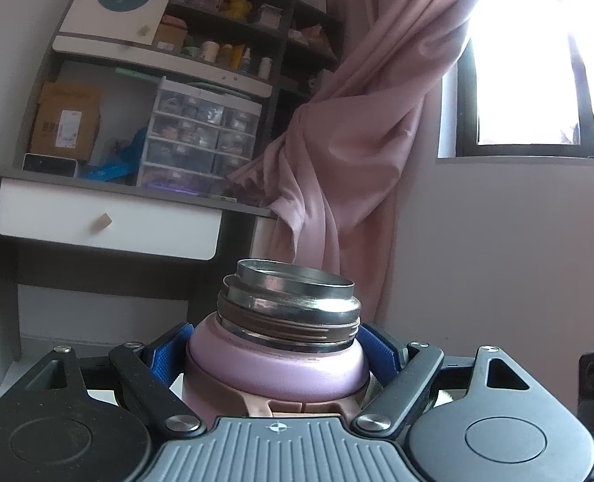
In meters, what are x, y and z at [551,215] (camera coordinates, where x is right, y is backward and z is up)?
(0.577, -0.566, 0.064)

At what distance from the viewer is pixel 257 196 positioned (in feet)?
3.365

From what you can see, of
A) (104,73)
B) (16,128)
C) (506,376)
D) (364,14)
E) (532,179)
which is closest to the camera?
(506,376)

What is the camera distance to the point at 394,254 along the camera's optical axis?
948mm

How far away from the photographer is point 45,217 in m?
0.549

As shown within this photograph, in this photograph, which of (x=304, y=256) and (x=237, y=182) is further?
(x=237, y=182)

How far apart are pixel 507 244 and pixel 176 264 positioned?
1150 millimetres

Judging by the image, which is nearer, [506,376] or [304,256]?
[506,376]

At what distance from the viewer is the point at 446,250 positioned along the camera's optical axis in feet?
2.651

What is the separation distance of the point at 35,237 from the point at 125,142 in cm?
64.6

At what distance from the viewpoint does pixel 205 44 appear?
1.025 metres

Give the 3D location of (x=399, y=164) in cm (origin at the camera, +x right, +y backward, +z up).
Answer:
(29.6, -88.9, 22.2)

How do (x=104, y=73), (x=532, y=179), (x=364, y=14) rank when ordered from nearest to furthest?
1. (x=532, y=179)
2. (x=104, y=73)
3. (x=364, y=14)

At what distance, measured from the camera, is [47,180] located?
53.7 cm

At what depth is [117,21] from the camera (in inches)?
31.59

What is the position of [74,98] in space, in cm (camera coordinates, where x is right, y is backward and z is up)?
(-74.1, -82.6, 49.0)

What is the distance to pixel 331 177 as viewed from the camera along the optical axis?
935 mm

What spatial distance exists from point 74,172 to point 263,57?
84.5 centimetres

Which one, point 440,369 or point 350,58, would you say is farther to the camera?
point 350,58

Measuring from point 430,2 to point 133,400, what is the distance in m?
1.055

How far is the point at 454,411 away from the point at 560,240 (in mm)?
732

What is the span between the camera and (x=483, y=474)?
0.041 m

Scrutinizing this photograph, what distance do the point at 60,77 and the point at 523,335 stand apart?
1682mm
